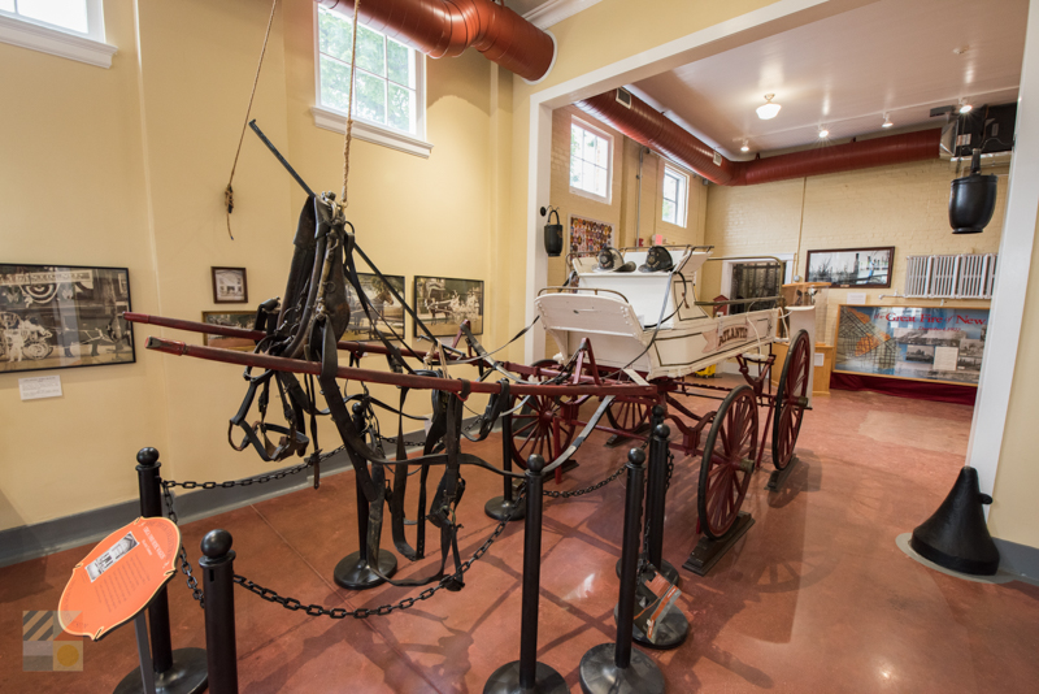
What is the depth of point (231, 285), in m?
3.461
